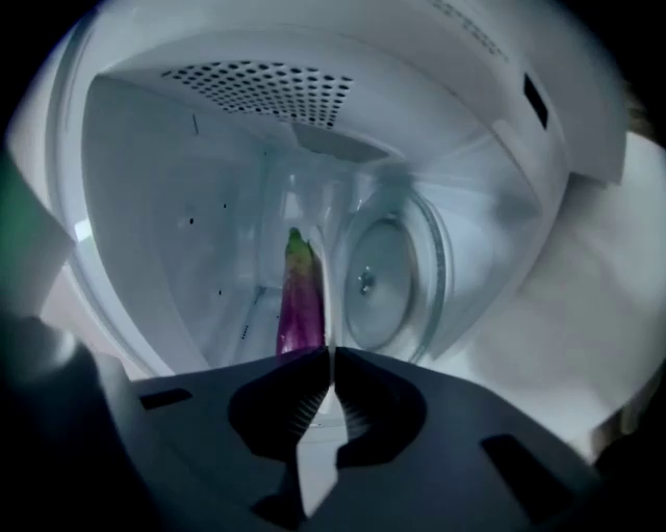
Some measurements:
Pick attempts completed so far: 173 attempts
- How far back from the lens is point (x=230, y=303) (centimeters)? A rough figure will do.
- Approximately 23 cm
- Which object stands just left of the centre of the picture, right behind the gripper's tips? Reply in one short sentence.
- It is a purple eggplant with a green top.
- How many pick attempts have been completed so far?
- 173 attempts
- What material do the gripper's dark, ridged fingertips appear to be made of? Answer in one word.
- Rubber
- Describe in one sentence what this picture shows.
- A gripper reaches into a white microwave-like compartment that holds a purple eggplant, a thin white item and a round clear disc.
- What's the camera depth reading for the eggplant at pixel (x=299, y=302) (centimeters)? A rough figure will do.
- Approximately 13 cm
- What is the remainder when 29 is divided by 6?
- The remainder is 5
